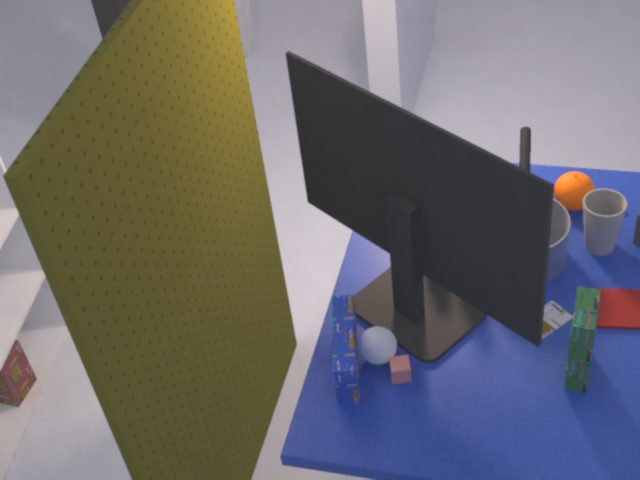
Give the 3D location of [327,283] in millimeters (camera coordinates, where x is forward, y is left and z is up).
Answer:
(2884, -22, -129)

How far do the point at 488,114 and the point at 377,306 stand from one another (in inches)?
69.28

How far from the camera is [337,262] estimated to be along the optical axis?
294.4cm

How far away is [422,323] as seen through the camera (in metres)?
1.765

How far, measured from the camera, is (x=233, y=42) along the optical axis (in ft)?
6.573

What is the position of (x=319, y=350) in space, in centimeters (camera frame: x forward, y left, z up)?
(175.7, 0.1, -20.0)

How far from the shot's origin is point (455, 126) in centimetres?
337.1

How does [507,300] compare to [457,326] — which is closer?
[507,300]

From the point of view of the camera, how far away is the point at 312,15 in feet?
13.169

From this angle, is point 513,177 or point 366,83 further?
point 366,83

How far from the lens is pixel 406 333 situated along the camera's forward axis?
1751mm

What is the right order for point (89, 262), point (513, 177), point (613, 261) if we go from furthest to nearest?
point (613, 261) > point (89, 262) > point (513, 177)

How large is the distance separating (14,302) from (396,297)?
1285 millimetres

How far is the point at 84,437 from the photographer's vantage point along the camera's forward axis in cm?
256.5

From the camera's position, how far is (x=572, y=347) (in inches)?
61.40

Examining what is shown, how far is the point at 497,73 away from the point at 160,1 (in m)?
2.153

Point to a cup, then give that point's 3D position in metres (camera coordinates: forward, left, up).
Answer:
(602, 220), at (1.780, -0.519, 0.036)

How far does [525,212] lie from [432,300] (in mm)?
439
